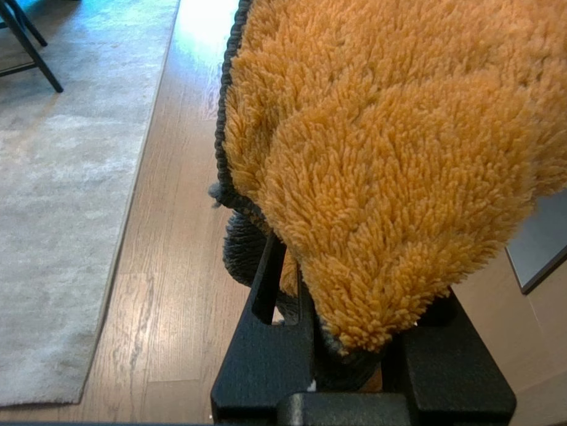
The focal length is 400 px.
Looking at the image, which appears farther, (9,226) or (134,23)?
(134,23)

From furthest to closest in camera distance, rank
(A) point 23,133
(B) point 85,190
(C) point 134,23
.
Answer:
(C) point 134,23 → (A) point 23,133 → (B) point 85,190

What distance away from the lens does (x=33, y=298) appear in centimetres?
111.2

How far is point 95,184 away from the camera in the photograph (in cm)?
134.1

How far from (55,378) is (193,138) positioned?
0.85m

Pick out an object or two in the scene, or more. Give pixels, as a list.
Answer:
- cloth (406, 146)

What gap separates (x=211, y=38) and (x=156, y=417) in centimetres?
154.8

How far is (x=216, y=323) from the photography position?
1.05 meters

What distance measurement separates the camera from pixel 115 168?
4.505 feet

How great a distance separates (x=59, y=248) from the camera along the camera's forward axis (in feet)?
3.94

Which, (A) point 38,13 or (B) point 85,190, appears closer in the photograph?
(B) point 85,190

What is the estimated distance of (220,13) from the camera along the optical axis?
1927 millimetres

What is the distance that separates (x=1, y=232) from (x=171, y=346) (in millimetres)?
676

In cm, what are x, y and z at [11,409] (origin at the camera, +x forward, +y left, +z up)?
(95.1, 64.0, -46.1)

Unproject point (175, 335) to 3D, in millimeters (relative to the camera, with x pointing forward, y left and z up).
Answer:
(1040, 282, -316)

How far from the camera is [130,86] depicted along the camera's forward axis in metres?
1.63

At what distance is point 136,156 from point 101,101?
35.9 cm

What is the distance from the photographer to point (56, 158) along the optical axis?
1415 millimetres
